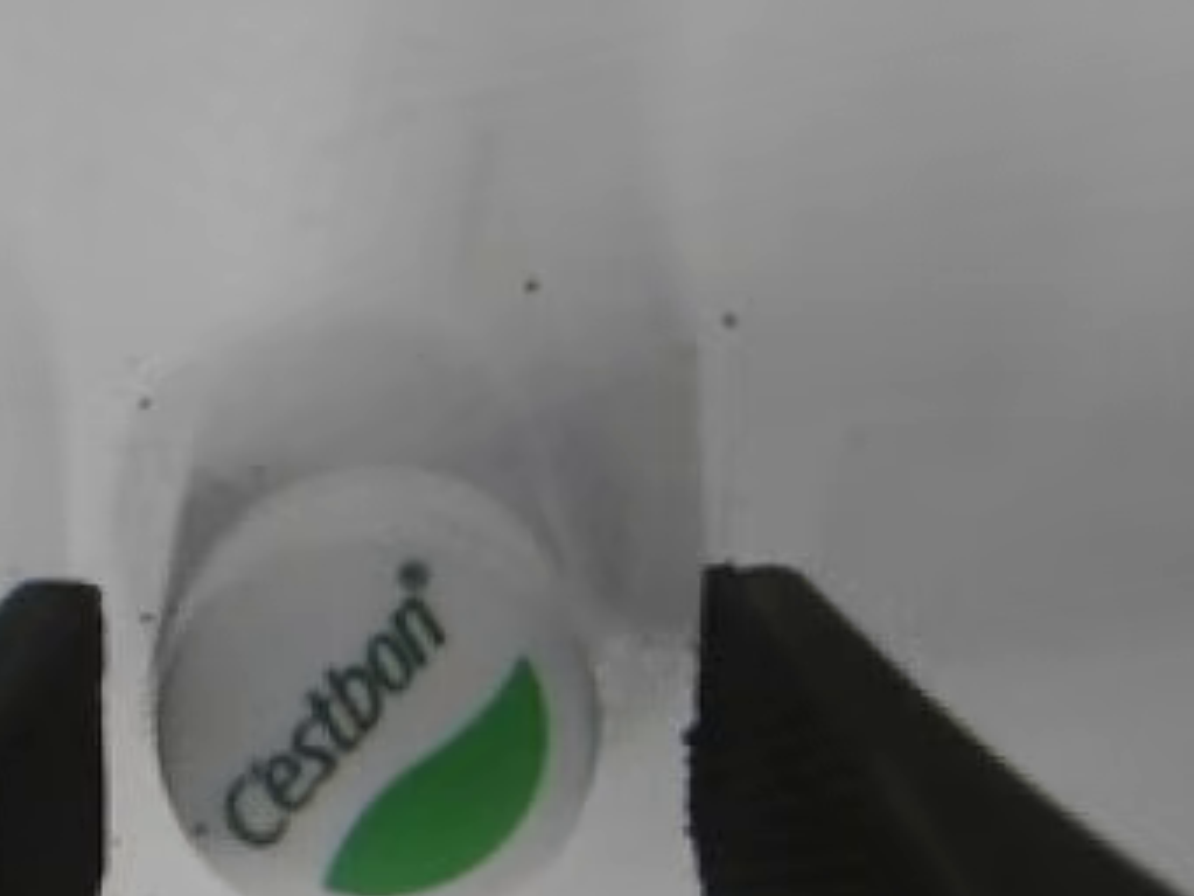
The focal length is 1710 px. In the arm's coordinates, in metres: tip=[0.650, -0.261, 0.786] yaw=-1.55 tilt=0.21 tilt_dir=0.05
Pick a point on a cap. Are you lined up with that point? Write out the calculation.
Cap: pixel (376, 736)
Spot straight below the gripper: (409, 706)
Gap right in the picture ≈ -0.002 m
Gap up in the picture ≈ 0.002 m
Picture right, in the arm's axes = (cos(yaw), sin(yaw)) = (cos(-1.55), sin(-1.55)) = (0.021, -1.000)
Picture up, in the arm's axes = (-sin(yaw), cos(yaw)) = (1.000, 0.021)
Move = gap right × picture right + gap up × picture up = -0.002 × (0.021, -1.000) + 0.002 × (1.000, 0.021) = (0.002, 0.002) m
Goal = tip + move = (0.650, -0.261) + (0.002, 0.002) = (0.652, -0.259) m
Length of the move = √(0.002² + 0.002²) = 0.003 m
Lined up (within 0.02 m)? 0.003 < 0.02, so yes
